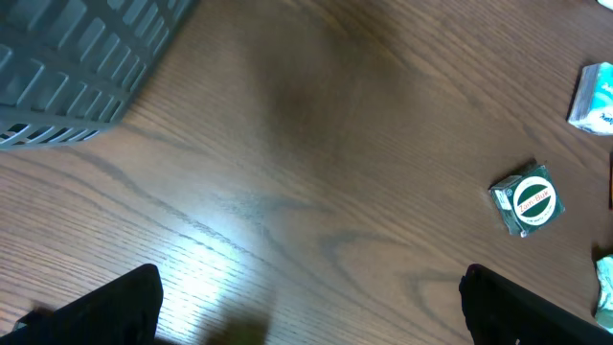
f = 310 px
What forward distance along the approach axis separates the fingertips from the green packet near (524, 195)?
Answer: Still 23.4 cm.
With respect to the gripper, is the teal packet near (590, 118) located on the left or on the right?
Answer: Going by the photo, right.
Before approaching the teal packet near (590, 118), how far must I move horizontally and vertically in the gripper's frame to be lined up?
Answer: The in-plane displacement from the gripper axis to the teal packet near (590, 118) amounts to 32.7 cm to the right and 2.8 cm down.
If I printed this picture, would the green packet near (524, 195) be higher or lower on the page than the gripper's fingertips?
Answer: In the picture, the green packet near (524, 195) appears higher than the gripper's fingertips.
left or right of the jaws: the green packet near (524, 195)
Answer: Hmm, right.
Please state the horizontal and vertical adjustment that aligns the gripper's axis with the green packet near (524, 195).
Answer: The gripper should go 24.5 cm to the right and 10.4 cm down.
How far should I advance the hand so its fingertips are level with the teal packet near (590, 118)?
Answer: 27.9 cm from the fingertips.
